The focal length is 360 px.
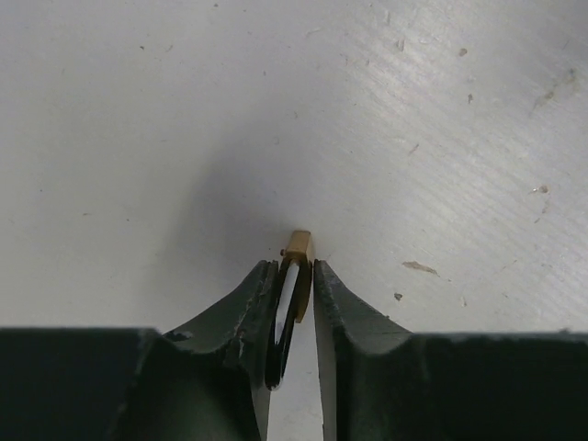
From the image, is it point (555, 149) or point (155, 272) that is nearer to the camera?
point (555, 149)

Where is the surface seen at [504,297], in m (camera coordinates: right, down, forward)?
(0.092, 0.032, 0.156)

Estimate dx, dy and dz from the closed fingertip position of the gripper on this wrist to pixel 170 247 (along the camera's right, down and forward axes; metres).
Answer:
(-0.056, -0.007, 0.014)

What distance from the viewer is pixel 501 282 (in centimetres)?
15.4

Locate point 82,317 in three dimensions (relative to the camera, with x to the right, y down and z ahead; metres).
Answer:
(-0.107, 0.047, 0.179)

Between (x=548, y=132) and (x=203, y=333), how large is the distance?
142mm

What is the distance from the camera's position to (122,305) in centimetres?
17.5

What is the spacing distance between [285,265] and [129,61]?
3.99 inches

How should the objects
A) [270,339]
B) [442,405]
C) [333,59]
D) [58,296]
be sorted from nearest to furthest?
[442,405]
[270,339]
[333,59]
[58,296]

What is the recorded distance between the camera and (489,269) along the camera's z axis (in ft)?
0.502

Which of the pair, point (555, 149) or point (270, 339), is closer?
point (270, 339)

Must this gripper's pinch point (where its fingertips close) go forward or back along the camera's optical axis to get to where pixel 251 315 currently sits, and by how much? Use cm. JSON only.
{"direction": "back", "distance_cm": 6.3}

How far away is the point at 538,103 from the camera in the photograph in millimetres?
132

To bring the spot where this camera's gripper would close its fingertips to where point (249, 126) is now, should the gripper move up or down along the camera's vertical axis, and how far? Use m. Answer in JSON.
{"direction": "up", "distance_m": 0.057}

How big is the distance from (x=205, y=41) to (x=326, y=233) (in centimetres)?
9.0

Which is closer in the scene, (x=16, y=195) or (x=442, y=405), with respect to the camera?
(x=442, y=405)

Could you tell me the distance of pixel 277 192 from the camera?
15.1 cm

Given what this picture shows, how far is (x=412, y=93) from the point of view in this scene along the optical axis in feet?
0.444

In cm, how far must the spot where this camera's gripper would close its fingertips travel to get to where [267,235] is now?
1.9

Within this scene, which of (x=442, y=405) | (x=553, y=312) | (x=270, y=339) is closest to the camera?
(x=442, y=405)

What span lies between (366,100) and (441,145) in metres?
0.034

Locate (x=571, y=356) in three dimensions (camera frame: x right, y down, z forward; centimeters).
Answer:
(2.4, 1.2, 3.1)

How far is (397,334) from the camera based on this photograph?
0.073m

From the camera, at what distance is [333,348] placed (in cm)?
6.5

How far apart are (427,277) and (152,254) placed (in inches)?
4.90

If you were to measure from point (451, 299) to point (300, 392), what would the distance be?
87 millimetres

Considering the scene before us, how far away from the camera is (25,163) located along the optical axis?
0.517ft
